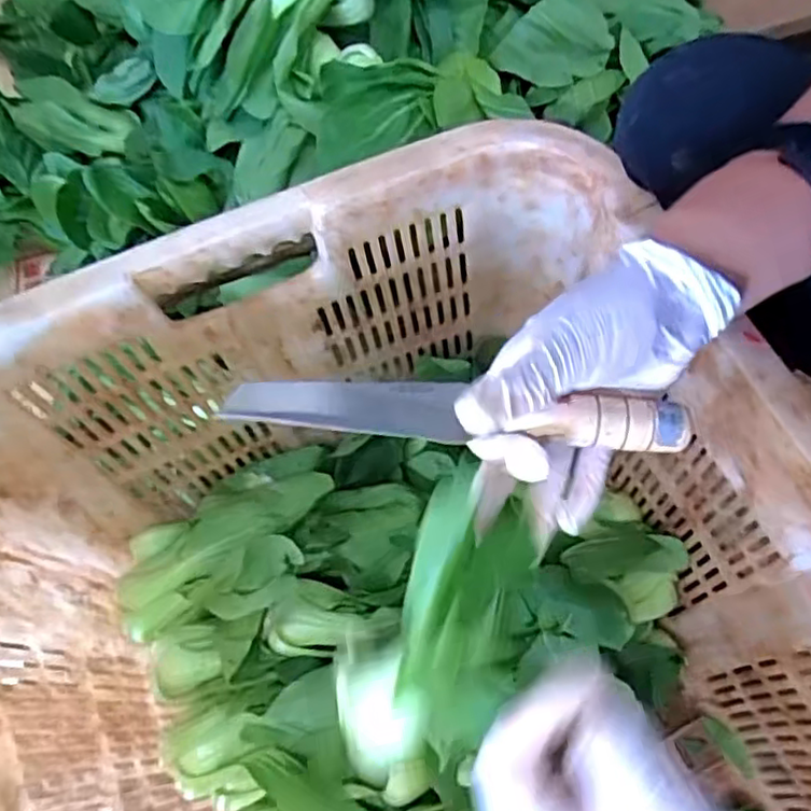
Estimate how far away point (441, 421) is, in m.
0.303
